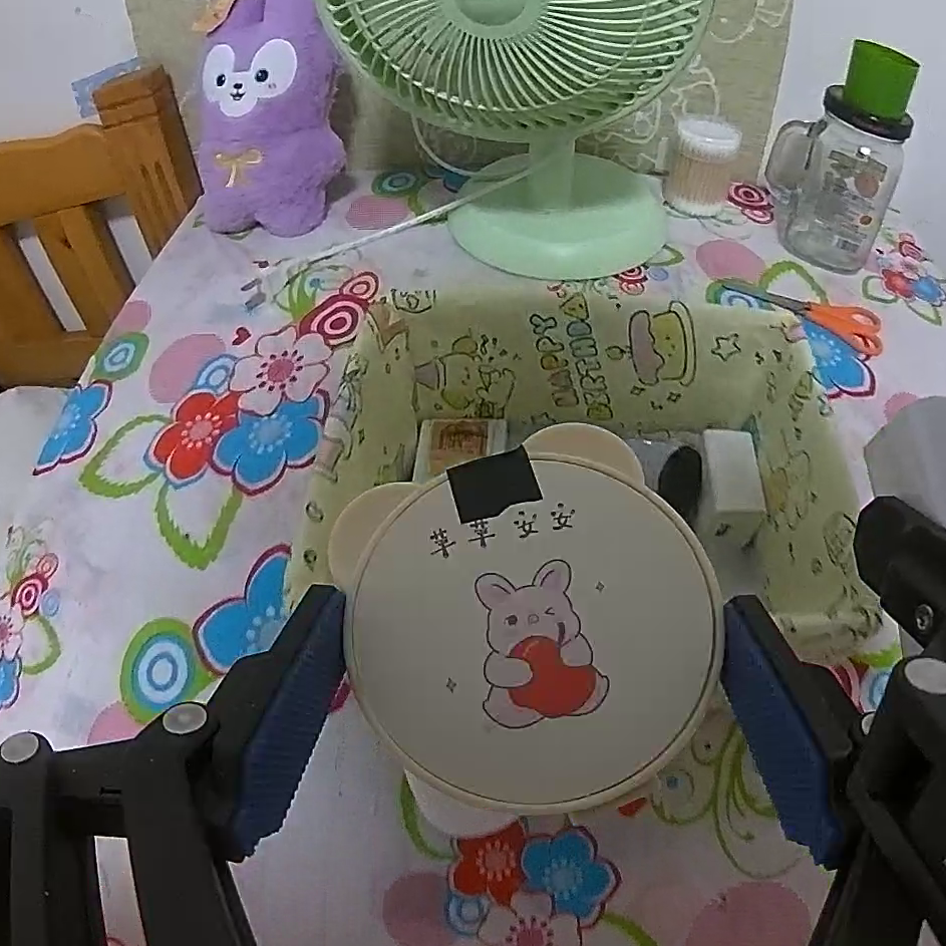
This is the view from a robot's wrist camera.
(1) Is a small rightward camera yaw a good way to centre the purple plush near 269,152?
Solution: No.
(2) If a sorter got both items wrong, which would it have put in the 'large' bin: the small white box near 731,515 or the purple plush near 269,152?
Solution: The small white box.
(3) Cropping away the half of the image with the small white box near 731,515, which half would be kept, left or right?
Solution: Left.
(4) With the camera held level facing south, which way from centre lies the small white box near 731,515, east or west?
Solution: West.
(5) If you push the purple plush near 269,152 toward the centre of the photo, on which side of it are you, left or right?
Solution: Left.
